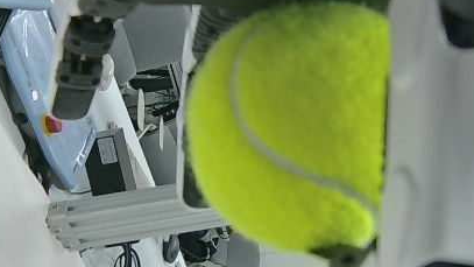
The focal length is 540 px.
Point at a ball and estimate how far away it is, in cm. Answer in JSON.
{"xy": [285, 99], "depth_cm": 9.9}
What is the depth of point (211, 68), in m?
0.106
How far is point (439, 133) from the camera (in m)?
0.074
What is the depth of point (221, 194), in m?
0.108
